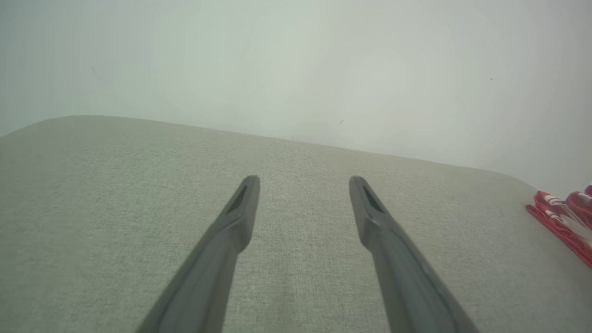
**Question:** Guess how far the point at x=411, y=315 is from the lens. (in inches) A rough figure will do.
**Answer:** 2

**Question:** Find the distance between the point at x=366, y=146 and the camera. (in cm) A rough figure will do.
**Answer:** 67

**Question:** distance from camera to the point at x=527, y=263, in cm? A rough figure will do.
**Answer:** 26

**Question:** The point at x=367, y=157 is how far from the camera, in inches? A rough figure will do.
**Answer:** 17

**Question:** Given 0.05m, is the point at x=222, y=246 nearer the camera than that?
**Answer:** no

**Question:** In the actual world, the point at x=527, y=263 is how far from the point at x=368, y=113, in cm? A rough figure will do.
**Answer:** 46

